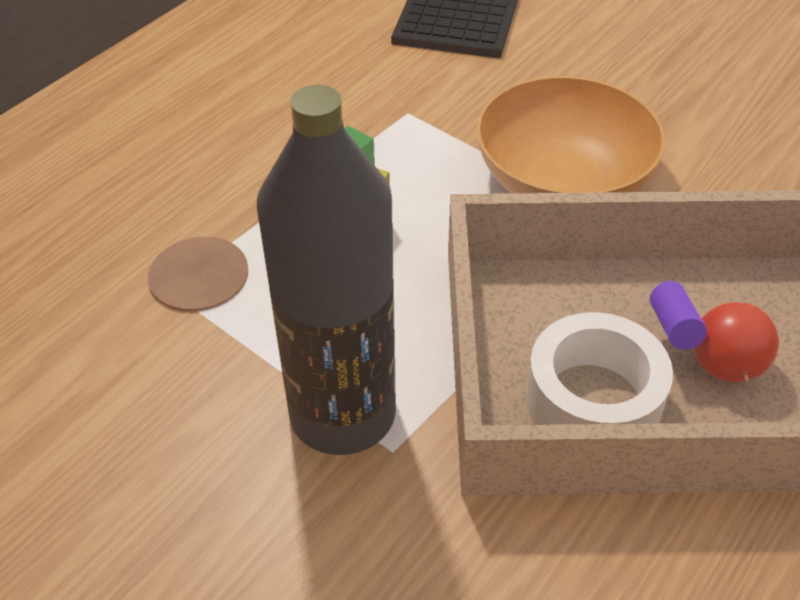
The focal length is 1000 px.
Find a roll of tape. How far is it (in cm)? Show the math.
Position in the image: (605, 351)
Edges: (530, 368), (671, 368)
Span in pixels = 671 − 530 = 141 px
Physical span ≈ 11.0 cm
Depth = focal length × physical span / span in pixels = 1000 × 11.0 / 141 = 78.0 cm
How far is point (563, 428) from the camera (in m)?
0.714
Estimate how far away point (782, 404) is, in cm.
81.4
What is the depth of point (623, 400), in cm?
81.8
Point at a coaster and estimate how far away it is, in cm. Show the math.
Position in the image: (198, 274)
Edges: (148, 274), (247, 274)
Span in pixels = 247 − 148 = 99 px
Physical span ≈ 9.1 cm
Depth = focal length × physical span / span in pixels = 1000 × 9.1 / 99 = 91.9 cm
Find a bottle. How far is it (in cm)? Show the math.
Position in the image: (330, 279)
Edges: (267, 273), (392, 266)
Span in pixels = √((392 − 267)² + (273 − 266)²) = 125 px
Physical span ≈ 8.3 cm
Depth = focal length × physical span / span in pixels = 1000 × 8.3 / 125 = 66.4 cm
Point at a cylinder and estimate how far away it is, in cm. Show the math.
Position in the image: (677, 315)
Edges: (661, 323), (693, 307)
Span in pixels = √((693 − 661)² + (323 − 307)²) = 36 px
Physical span ≈ 2.8 cm
Depth = focal length × physical span / span in pixels = 1000 × 2.8 / 36 = 77.8 cm
